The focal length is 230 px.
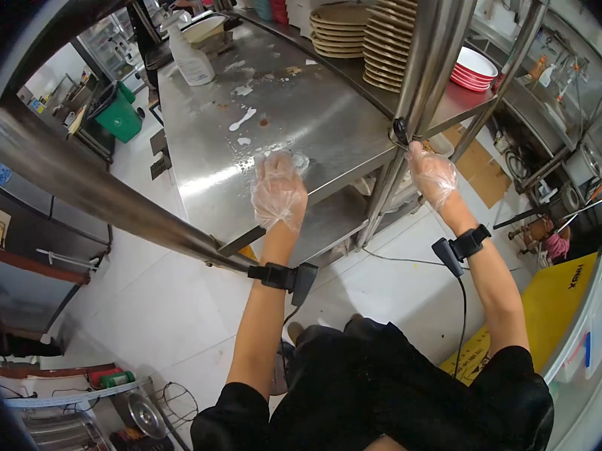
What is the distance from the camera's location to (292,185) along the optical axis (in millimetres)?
366

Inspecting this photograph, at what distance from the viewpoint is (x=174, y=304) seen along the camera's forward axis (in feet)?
4.712

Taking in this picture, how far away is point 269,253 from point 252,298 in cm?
7.5

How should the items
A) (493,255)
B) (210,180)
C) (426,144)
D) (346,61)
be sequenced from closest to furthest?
(493,255), (210,180), (346,61), (426,144)

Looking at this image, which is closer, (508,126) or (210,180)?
(210,180)

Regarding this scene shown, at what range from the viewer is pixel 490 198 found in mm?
1368

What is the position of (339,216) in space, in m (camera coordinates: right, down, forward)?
(0.148, -0.035, 0.874)

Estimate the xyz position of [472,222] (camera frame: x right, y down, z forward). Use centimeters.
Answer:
(26.5, -0.6, 28.7)

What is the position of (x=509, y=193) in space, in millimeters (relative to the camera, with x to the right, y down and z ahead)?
(1723, -287, 1324)

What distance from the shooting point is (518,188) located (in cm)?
132.1

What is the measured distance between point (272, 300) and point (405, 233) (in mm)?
1278

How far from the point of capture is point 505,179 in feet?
4.448

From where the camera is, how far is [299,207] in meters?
0.366

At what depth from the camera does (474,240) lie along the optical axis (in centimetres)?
27.5

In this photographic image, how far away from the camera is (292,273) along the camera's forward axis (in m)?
0.357

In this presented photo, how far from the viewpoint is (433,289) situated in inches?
50.73

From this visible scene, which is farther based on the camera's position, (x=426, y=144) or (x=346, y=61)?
(x=426, y=144)

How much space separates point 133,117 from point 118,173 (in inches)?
24.69

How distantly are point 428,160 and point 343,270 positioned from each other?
1050mm

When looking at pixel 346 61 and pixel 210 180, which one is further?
pixel 346 61

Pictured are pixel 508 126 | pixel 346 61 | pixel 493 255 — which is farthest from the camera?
pixel 508 126

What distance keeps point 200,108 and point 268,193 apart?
15.41 inches

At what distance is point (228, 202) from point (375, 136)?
12.35 inches
